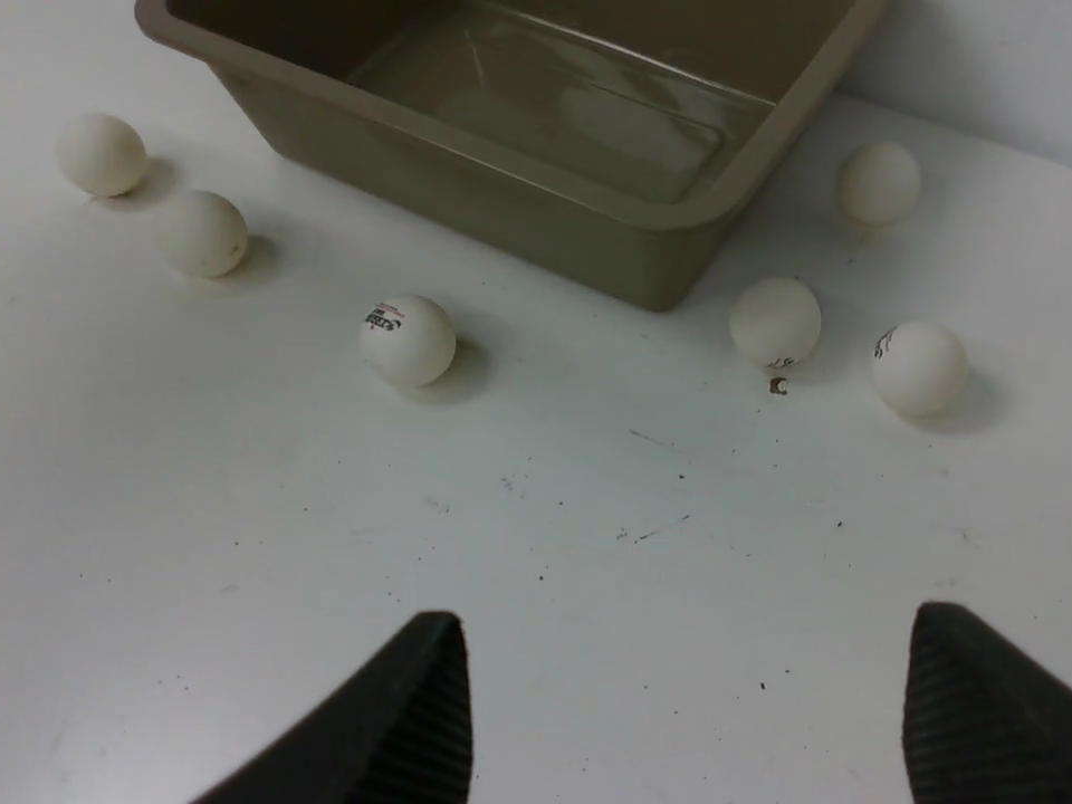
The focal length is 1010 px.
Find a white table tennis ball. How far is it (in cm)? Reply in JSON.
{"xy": [99, 143], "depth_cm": 48.8}
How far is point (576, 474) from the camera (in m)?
0.424
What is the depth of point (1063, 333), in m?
0.471
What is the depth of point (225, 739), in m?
0.358
